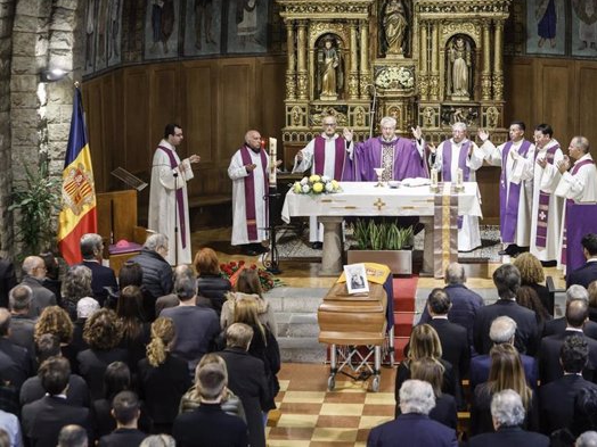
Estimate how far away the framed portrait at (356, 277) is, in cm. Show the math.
Opposite edges: (353, 263), (359, 294)
Real span ≈ 30.2 cm
Span in the image = sqrt((359 - 353)^2 + (294 - 263)^2) = 32 px
Focal length ≈ 1340 px
Depth = focal length * real span / span in the image = 1340 * 30.2 / 32 = 1264.6 cm
